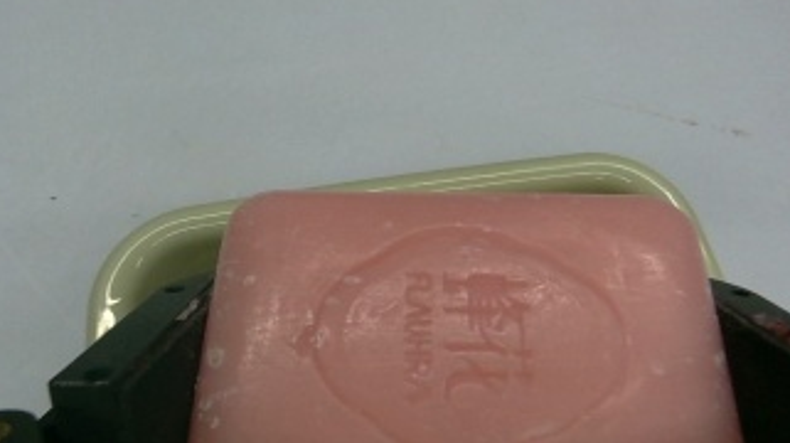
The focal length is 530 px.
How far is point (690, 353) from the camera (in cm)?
7.3
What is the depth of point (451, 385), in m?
0.070
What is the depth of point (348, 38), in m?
0.167
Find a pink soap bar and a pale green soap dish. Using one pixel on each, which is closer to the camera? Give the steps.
Pink soap bar: pixel (463, 385), depth ≈ 7.0 cm
Pale green soap dish: pixel (166, 252), depth ≈ 10.4 cm
Depths: 7.0 < 10.4
Closer to the camera: pink soap bar
